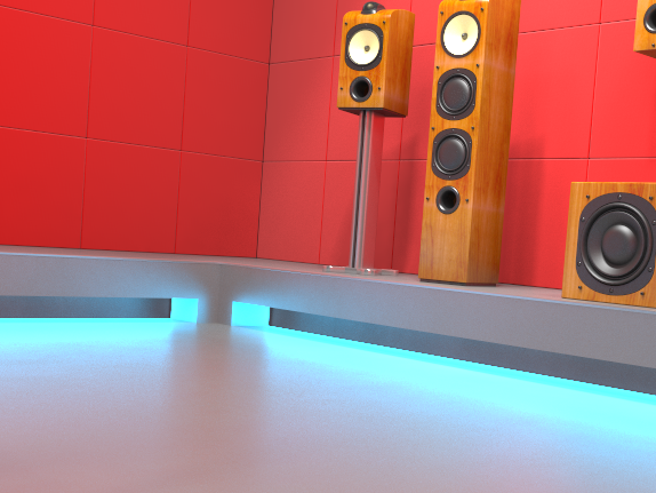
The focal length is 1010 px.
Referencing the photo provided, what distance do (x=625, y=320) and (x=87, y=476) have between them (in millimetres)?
1701

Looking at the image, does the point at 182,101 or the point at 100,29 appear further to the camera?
the point at 182,101

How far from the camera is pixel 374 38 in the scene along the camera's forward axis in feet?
12.9

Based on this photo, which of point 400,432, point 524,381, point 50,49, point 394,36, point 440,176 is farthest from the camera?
point 50,49

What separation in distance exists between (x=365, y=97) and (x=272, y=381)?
63.7 inches

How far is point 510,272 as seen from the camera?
404cm

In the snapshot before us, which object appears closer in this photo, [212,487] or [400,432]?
[212,487]

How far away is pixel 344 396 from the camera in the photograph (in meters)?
2.47

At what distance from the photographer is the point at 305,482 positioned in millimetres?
1575

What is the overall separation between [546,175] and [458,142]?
550mm

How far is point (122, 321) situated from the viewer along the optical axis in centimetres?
396

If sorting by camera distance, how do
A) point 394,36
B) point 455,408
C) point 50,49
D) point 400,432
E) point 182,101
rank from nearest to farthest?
point 400,432 < point 455,408 < point 394,36 < point 50,49 < point 182,101

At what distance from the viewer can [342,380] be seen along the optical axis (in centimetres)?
275

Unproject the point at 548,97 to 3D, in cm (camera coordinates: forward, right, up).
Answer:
(395, 86, 58)

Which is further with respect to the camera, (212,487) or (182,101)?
(182,101)

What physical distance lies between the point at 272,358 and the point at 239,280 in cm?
100

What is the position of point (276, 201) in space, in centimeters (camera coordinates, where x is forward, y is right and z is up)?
(520, -26, 23)

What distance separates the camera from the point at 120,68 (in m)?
4.74

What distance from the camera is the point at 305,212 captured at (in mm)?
5019

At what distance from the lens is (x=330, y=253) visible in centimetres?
487

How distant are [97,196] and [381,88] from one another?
1.52 metres

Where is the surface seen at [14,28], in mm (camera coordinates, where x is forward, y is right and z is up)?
(4401, -1327, 921)

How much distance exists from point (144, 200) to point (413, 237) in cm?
131
